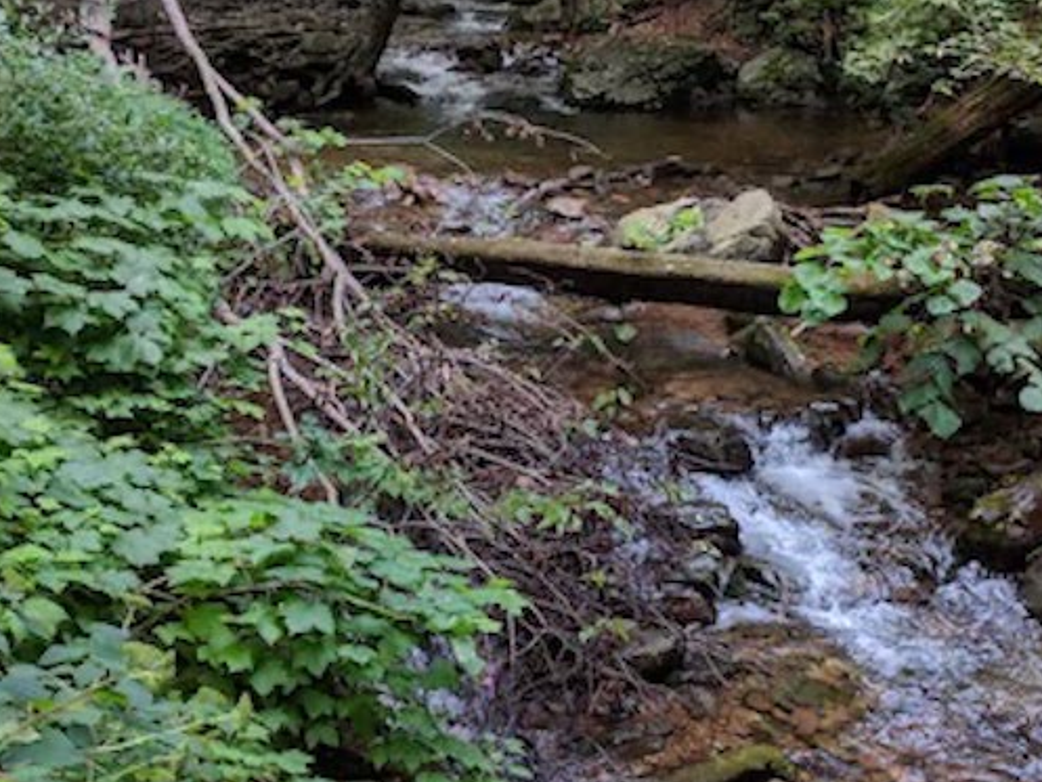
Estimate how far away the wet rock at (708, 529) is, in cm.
577.7
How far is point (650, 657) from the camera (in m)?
4.75
